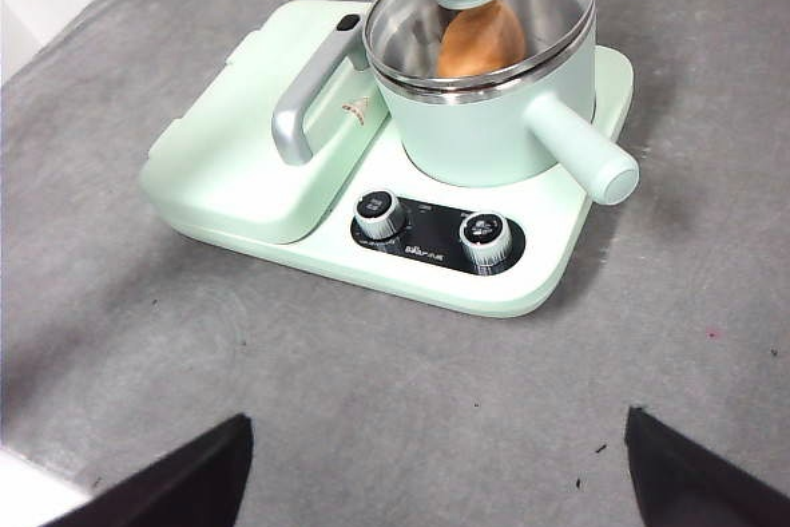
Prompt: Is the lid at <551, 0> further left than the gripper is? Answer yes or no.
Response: no

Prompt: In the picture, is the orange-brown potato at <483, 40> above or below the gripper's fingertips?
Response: above

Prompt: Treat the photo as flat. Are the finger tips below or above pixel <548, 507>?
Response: above

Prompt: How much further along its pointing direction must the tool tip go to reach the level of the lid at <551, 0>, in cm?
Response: 36.5

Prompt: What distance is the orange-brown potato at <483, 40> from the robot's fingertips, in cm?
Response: 34.2

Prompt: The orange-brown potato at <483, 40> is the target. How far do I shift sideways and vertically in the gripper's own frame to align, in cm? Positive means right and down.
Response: [3.0, -7.9]

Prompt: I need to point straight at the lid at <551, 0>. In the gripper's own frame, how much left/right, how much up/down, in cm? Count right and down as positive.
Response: [7.9, -10.6]

